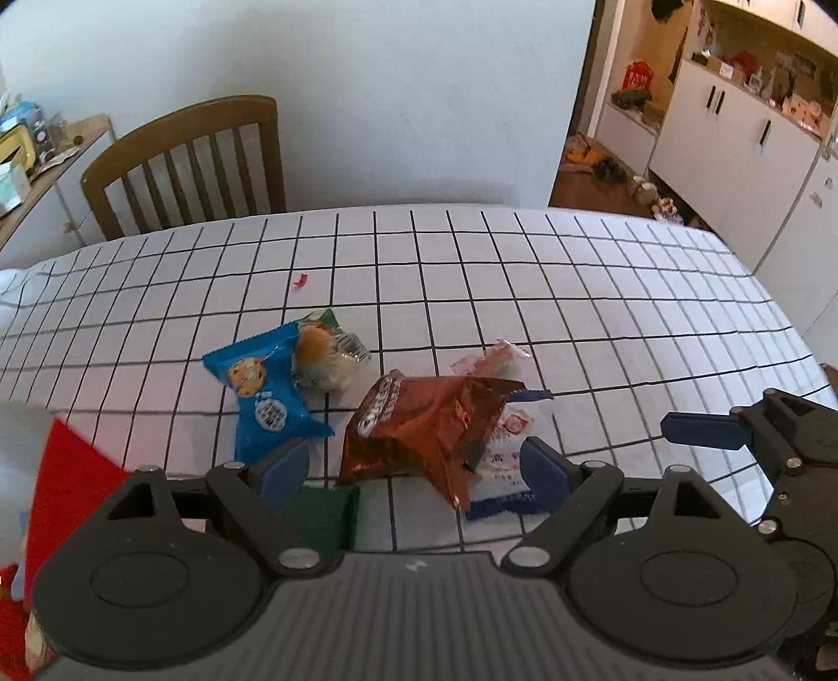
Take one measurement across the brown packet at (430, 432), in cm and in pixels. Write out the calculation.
Real size ≈ 7.2 cm
Opposite edges: (352, 416), (485, 444)
Size in the image = √((485 - 352)² + (444 - 416)²) = 136 px
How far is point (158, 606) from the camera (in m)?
0.04
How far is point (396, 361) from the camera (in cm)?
28.0
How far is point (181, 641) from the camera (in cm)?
3.5
